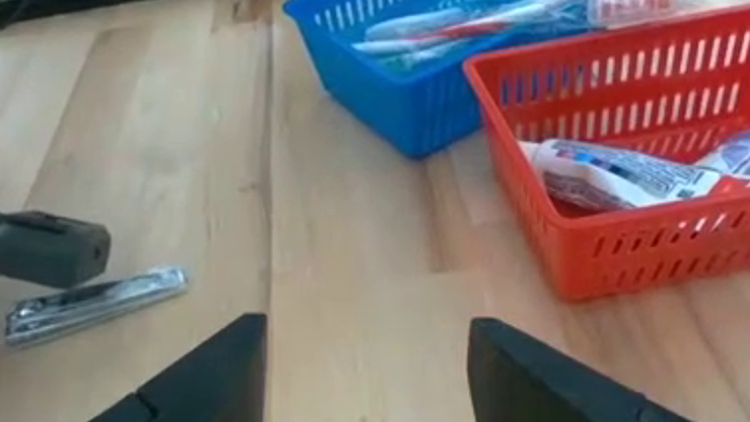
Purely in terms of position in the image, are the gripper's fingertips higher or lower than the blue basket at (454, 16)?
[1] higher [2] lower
[2]
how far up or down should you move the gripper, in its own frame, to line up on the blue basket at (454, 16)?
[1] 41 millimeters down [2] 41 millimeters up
[2]
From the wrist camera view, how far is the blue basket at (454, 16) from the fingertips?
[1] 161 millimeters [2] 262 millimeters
[2]
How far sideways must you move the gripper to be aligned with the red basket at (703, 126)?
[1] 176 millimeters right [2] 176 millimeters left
[1]
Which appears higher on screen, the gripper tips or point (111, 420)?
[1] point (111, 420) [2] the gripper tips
[2]
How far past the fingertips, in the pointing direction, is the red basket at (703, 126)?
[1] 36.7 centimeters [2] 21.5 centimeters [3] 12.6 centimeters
[2]
